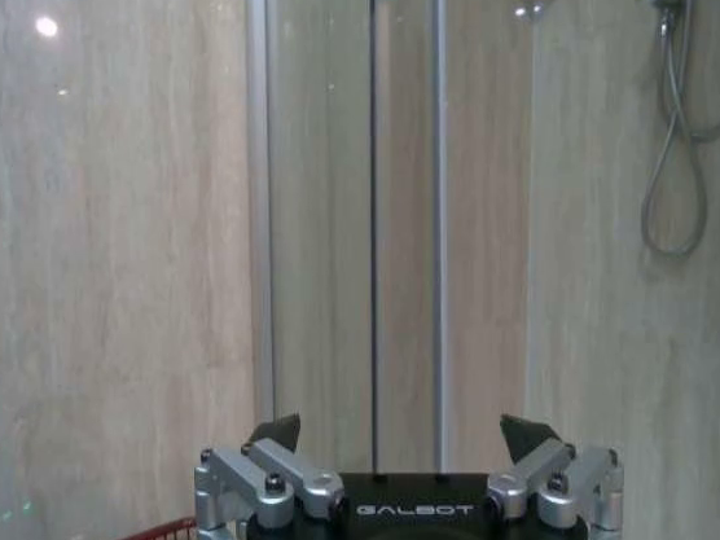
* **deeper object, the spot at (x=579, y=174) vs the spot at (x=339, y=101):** the spot at (x=579, y=174)
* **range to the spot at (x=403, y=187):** 1.065 m
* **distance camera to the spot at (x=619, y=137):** 1.078 m
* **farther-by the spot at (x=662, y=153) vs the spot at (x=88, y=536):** 0.249 m
